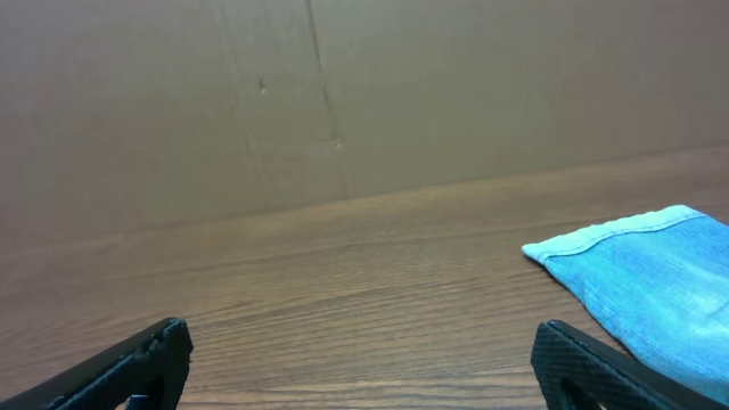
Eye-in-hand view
Q: What's the front-to-back distance from the surface at 647,361 to the surface at 670,114, relative to the camera?
A: 28.9 centimetres
B: 59.2 centimetres
A: A
Q: Need depth of the surface at 300,22 from the camera.
A: 54.9 centimetres
B: 93.4 centimetres
C: 32.3 centimetres
A: A
Q: Give me the depth of the surface at 546,56.
A: 54.2 centimetres
B: 29.6 centimetres
C: 99.3 centimetres
A: A
Q: Give me the depth of the surface at 423,21.
A: 75.2 centimetres
B: 53.7 centimetres
A: B
Q: Work out how far the surface at 599,119 is from the camera's viewpoint.
A: 38.7 centimetres
B: 83.8 centimetres
C: 56.9 centimetres
D: 26.3 centimetres
A: C
Q: Guess how far the surface at 518,276 is from the lens.
A: 38.3 centimetres
B: 73.5 centimetres
A: A
Q: distance from the surface at 300,22 to the surface at 647,361?
A: 15.8 centimetres
B: 56.5 centimetres
C: 29.9 centimetres
A: B
Q: how far is the surface at 518,276 from the surface at 670,114 in real life
A: 41.2 centimetres
B: 63.8 centimetres
C: 26.7 centimetres
A: A
